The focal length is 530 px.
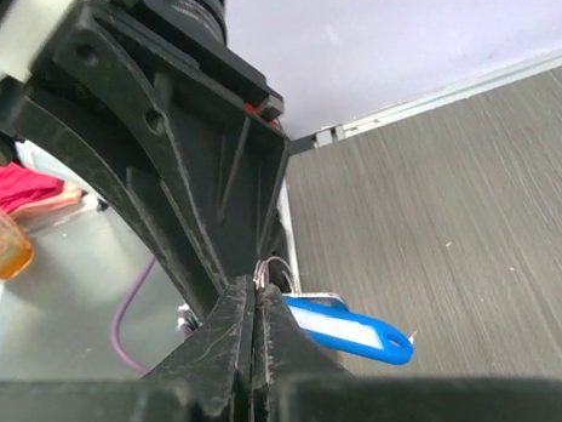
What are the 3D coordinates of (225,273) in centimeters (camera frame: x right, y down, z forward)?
(-2.1, 2.3, 19.5)

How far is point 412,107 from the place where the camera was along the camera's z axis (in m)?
0.735

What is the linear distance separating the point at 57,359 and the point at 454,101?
0.622 meters

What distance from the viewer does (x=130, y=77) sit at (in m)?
0.185

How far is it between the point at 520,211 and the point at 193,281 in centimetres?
46.4

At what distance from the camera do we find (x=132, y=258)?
72.6 cm

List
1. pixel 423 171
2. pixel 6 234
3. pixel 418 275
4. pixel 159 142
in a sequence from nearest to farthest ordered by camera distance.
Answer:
1. pixel 159 142
2. pixel 418 275
3. pixel 423 171
4. pixel 6 234

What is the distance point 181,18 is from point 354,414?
20.0 cm

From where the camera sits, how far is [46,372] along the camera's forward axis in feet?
2.122

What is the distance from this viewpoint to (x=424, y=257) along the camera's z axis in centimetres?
57.0

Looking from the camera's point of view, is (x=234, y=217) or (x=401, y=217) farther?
(x=401, y=217)

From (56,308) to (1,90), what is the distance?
22.61 inches

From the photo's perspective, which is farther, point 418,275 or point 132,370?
point 132,370

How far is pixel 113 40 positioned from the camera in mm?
182

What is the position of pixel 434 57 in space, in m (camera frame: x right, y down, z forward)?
(0.217, -0.217, 0.757)

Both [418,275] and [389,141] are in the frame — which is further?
[389,141]

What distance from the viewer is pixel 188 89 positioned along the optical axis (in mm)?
204

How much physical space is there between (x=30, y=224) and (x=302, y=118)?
482mm

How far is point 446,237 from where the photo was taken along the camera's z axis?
578 millimetres

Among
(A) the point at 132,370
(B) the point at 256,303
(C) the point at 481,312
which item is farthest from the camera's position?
(A) the point at 132,370

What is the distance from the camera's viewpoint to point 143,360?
1.996ft

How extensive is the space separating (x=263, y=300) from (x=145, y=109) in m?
0.097

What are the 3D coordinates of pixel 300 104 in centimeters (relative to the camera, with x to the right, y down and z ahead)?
(3.0, -15.9, 79.8)
